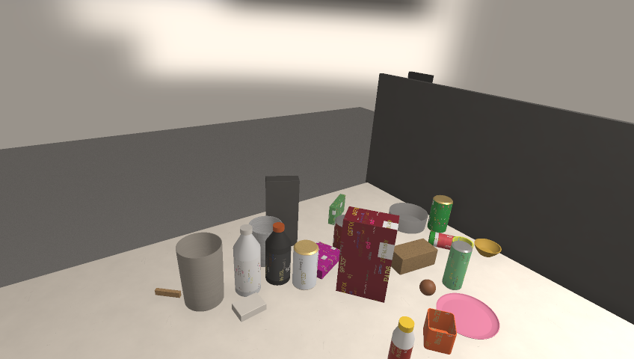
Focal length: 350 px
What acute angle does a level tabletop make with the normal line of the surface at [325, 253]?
90°
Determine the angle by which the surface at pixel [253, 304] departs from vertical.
89°
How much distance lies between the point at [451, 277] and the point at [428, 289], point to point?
84 mm
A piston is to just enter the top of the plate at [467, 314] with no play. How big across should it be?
146 mm
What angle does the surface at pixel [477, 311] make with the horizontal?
0°
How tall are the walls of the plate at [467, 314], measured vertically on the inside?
8 mm
